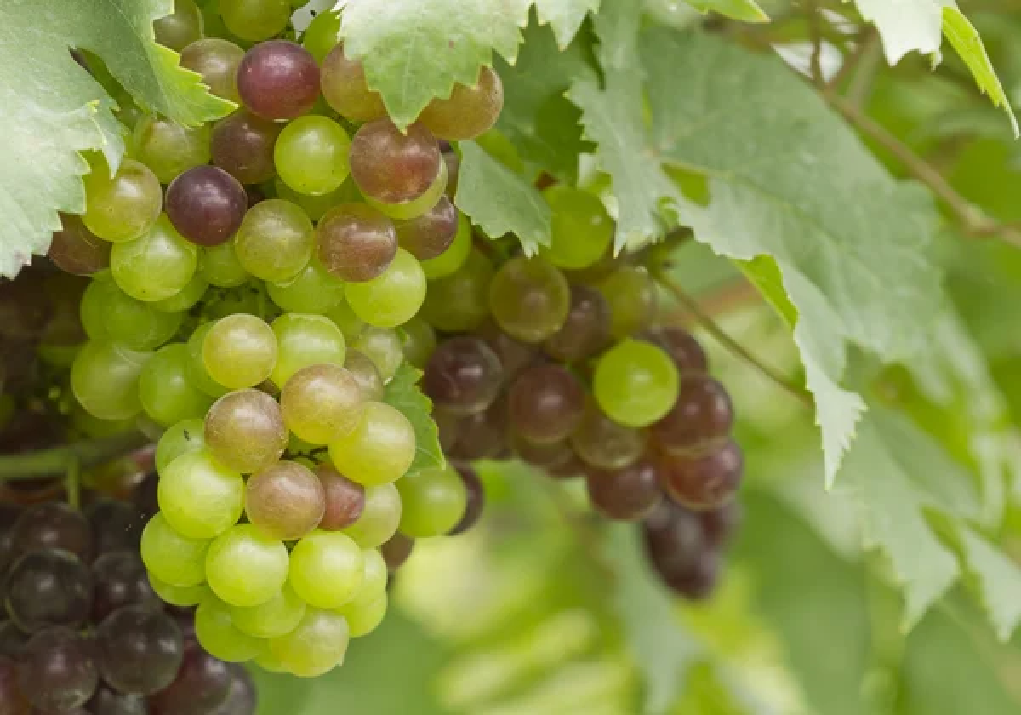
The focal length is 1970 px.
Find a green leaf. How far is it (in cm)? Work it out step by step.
Location: (416, 416)
Edge pixels: (400, 366), (433, 467)
Size in pixels = sqrt((433 - 400)^2 + (467 - 366)^2) = 106 px
Actual size ≈ 2.4 cm
Depth = focal length * actual size / size in pixels = 1970 * 2.4 / 106 = 44.6 cm
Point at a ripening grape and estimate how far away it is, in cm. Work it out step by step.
Location: (245, 431)
Edge pixels: (222, 397), (271, 463)
Size in pixels = sqrt((271 - 222)^2 + (463 - 397)^2) = 82 px
Actual size ≈ 1.7 cm
Depth = focal length * actual size / size in pixels = 1970 * 1.7 / 82 = 40.8 cm
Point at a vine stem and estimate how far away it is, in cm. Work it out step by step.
Location: (730, 341)
Edge pixels: (654, 274), (814, 406)
Size in pixels = sqrt((814 - 654)^2 + (406 - 274)^2) = 207 px
Actual size ≈ 5.9 cm
Depth = focal length * actual size / size in pixels = 1970 * 5.9 / 207 = 56.1 cm
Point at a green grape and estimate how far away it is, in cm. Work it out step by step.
Location: (125, 317)
Edge pixels: (82, 302), (172, 336)
Size in pixels = sqrt((172 - 82)^2 + (336 - 302)^2) = 96 px
Actual size ≈ 2.1 cm
Depth = focal length * actual size / size in pixels = 1970 * 2.1 / 96 = 43.1 cm
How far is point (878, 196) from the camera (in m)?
0.549
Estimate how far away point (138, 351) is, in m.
0.445
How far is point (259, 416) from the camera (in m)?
0.409
